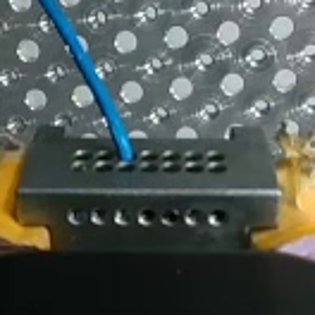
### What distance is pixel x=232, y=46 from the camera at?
30.1cm

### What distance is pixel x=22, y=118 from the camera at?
32.2cm

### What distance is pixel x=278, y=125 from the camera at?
30.7cm

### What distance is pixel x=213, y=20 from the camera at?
29.9cm

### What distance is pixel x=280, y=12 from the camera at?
29.5cm

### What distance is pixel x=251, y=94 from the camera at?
30.5cm

